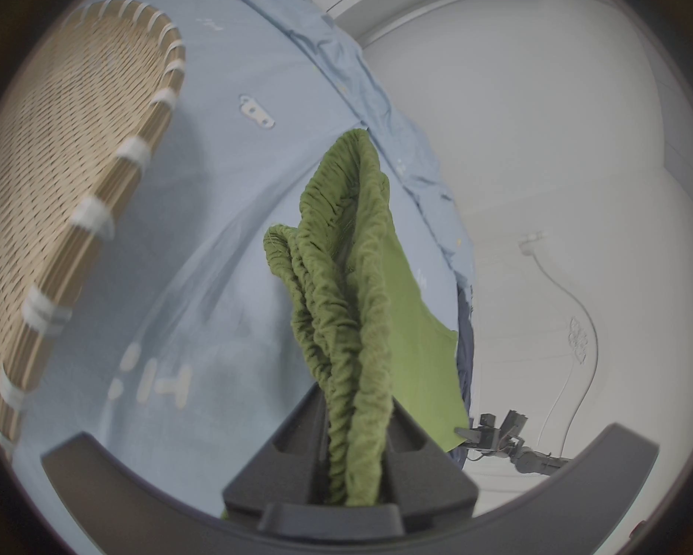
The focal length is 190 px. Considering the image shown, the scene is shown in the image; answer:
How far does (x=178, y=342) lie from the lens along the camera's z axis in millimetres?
85

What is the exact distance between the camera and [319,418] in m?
0.060

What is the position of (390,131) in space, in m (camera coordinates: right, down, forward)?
(0.106, -0.352, 0.391)

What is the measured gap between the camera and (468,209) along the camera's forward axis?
1473 mm

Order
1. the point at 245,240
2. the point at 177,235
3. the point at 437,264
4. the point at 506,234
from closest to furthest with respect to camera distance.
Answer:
the point at 177,235 < the point at 245,240 < the point at 437,264 < the point at 506,234

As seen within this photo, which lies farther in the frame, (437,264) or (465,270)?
(465,270)

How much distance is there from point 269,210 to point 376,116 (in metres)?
0.406

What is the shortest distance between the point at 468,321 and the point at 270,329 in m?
0.882

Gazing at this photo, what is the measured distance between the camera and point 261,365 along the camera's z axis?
0.121 meters

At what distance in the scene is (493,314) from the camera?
34.89 inches

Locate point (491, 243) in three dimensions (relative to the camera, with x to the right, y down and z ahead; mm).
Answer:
(1012, -239, 1135)

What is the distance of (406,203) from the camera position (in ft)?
1.421

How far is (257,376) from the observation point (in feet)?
0.382

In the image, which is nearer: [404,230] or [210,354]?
[210,354]

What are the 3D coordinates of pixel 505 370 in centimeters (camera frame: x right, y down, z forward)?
(75.6, 44.2, 69.4)

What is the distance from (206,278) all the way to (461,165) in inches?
65.94

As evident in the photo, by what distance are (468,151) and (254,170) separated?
1.580 metres

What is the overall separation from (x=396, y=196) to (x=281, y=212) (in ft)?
1.036

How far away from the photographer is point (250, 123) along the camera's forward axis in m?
0.147

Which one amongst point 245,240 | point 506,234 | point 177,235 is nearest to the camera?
point 177,235

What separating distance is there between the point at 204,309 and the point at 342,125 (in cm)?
34.7

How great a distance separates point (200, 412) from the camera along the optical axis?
0.271 feet
